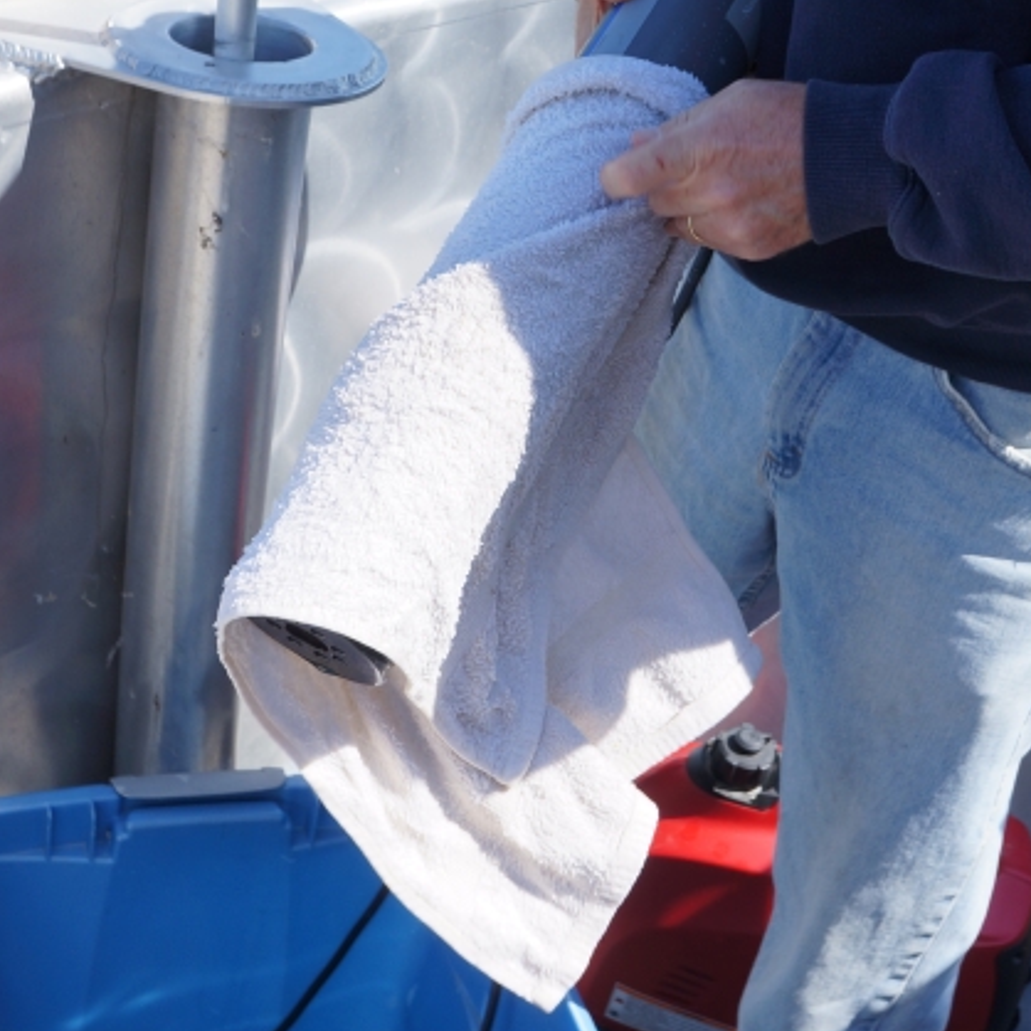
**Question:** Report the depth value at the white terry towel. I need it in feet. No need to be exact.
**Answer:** 5 ft

